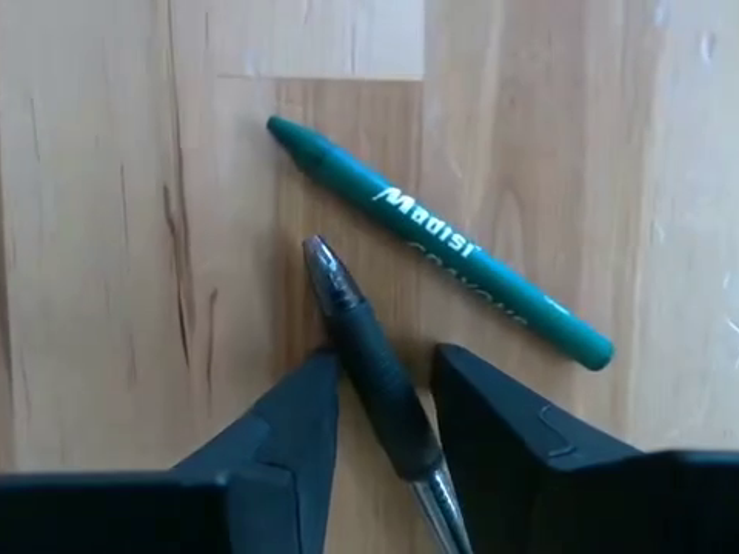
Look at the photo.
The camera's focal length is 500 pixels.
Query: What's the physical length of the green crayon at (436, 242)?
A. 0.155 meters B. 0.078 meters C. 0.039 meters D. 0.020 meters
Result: B
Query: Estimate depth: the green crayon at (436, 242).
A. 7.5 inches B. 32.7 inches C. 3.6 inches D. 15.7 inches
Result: C
